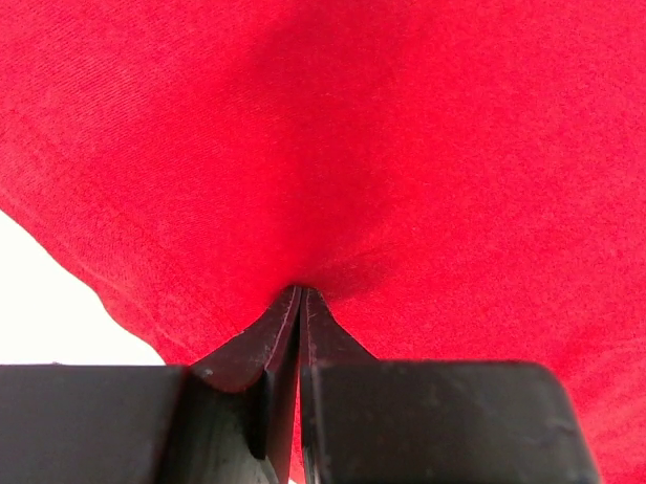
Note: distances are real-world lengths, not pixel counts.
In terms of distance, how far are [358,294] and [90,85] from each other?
0.337 feet

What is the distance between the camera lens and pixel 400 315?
14.4cm

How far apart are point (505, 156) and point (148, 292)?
0.406ft

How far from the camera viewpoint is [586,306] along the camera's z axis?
0.454ft

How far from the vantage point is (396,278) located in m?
0.137

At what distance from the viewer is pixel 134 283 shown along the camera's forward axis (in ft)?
0.457

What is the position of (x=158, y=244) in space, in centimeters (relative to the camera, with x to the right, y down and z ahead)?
(-5.4, 0.1, 13.5)

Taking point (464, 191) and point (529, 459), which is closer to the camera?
point (529, 459)

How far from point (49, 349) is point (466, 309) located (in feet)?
0.535

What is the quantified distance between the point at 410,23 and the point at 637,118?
68 mm

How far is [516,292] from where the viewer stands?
0.138 metres

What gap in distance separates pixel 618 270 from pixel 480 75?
0.258ft

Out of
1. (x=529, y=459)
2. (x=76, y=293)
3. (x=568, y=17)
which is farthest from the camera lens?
(x=76, y=293)

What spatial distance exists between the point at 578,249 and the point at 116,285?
0.155 meters

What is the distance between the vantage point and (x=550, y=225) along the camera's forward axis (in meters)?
0.130

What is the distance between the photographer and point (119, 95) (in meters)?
0.114

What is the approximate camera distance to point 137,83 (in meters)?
0.113

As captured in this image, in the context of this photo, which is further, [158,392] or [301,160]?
[301,160]

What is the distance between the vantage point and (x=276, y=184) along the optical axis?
126mm

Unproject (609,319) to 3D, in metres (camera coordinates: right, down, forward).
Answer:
(0.097, 0.026, 0.139)

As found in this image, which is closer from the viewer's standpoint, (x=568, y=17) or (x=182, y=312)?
(x=568, y=17)

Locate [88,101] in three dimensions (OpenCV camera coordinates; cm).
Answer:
(-6.7, -4.0, 11.5)

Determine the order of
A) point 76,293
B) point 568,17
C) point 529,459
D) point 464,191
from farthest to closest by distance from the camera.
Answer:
1. point 76,293
2. point 464,191
3. point 568,17
4. point 529,459
